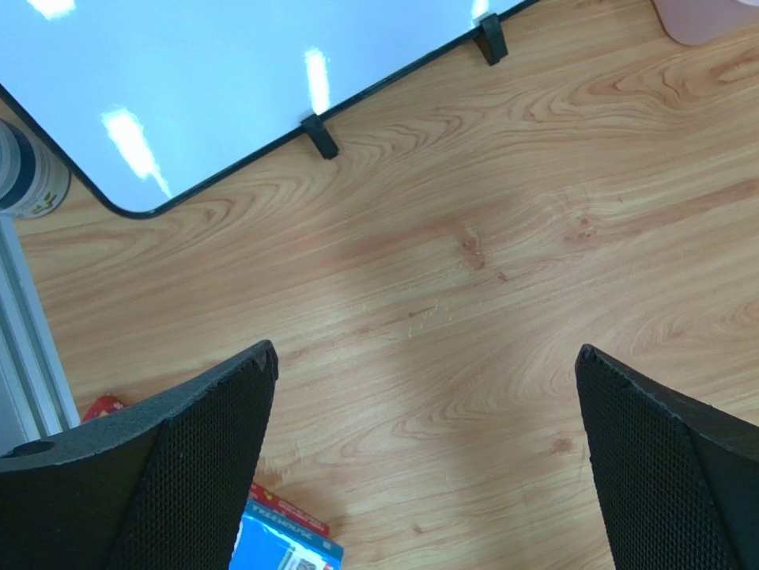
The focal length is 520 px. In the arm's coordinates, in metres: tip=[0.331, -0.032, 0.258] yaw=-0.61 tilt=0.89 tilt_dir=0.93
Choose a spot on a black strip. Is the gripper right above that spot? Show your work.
Black strip: pixel (77, 171)
Where the gripper would land: (411, 320)
Gap right in the picture ≈ -0.215 m
Gap up in the picture ≈ 0.094 m
Picture right, in the arm's axes = (cos(yaw), sin(yaw)) = (cos(-0.61), sin(-0.61)) = (0.820, -0.573)
Picture up, in the arm's axes = (-sin(yaw), cos(yaw)) = (0.573, 0.820)
Move = gap right × picture right + gap up × picture up = -0.215 × (0.820, -0.573) + 0.094 × (0.573, 0.820) = (-0.122, 0.200) m
Goal = tip + move = (0.331, -0.032) + (-0.122, 0.200) = (0.209, 0.168) m
Length of the move = √((-0.122)² + 0.200²) = 0.234 m
Lined up (within 0.02 m)? 0.234 ≥ 0.02, so no
